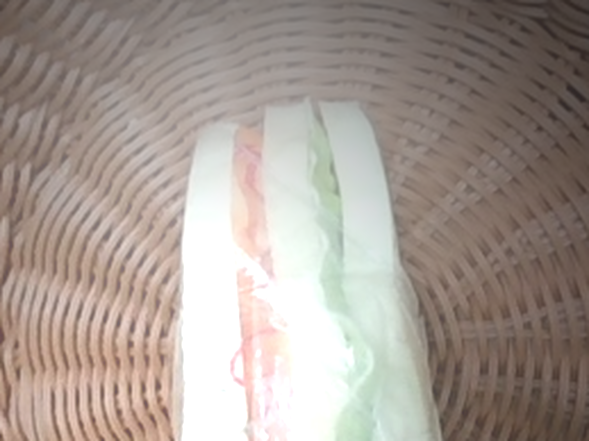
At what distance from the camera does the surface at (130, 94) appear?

~27.8 centimeters.

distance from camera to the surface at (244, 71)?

~26.2 centimeters.

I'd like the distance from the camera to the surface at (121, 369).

~27.6 centimeters.

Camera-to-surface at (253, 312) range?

~19.3 centimeters.

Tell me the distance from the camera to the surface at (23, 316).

~28.7 centimeters.

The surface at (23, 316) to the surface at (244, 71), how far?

~10.6 centimeters.

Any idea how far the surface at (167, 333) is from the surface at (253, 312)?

~8.6 centimeters.

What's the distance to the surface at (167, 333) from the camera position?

~27.3 centimeters.

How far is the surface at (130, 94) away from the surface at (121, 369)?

~8.5 centimeters.

